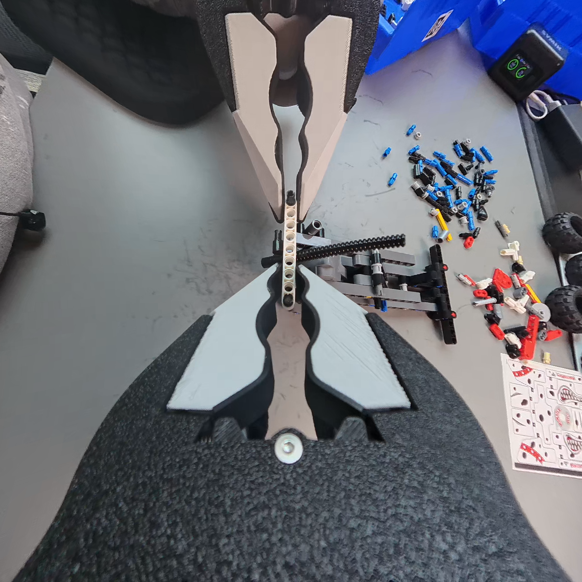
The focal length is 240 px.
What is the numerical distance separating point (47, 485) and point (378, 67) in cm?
49.4

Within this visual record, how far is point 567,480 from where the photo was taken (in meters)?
0.24

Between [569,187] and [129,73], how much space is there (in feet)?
1.96

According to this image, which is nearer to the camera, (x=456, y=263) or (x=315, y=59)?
(x=315, y=59)

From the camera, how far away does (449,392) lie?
6.8cm

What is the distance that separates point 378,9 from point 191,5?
0.17 meters

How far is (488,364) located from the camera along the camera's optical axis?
0.823 ft

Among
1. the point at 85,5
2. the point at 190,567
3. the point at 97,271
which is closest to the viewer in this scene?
the point at 190,567

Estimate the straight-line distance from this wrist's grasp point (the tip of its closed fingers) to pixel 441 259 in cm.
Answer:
18.2

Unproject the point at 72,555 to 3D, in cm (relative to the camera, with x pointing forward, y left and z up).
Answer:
(3.9, 3.4, -4.2)

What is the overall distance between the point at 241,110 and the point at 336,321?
127mm

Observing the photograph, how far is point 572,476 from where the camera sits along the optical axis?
24.4 cm

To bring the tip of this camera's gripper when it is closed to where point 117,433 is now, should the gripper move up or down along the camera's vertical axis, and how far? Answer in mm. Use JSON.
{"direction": "down", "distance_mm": 48}

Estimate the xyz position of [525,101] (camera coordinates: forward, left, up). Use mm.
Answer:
(404, -388, 314)

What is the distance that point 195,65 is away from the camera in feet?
0.72

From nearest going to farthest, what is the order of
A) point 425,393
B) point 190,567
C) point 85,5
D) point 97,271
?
point 190,567
point 425,393
point 97,271
point 85,5

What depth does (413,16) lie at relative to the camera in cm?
25.7

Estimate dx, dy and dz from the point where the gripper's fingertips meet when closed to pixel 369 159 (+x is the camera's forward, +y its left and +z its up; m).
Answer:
(0.125, -0.090, 0.136)

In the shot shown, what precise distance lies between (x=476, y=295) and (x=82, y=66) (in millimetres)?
424

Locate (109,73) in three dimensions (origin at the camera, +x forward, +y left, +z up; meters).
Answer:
(0.197, 0.147, 0.175)

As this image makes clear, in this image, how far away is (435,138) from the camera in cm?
32.1

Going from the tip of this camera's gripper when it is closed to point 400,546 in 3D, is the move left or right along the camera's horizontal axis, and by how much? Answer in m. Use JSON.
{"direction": "right", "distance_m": 0.018}

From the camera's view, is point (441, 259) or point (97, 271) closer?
point (97, 271)

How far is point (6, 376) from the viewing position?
14.7cm

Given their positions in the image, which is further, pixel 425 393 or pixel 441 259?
pixel 441 259

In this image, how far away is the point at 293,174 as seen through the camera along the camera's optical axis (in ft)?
0.80

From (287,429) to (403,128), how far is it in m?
0.36
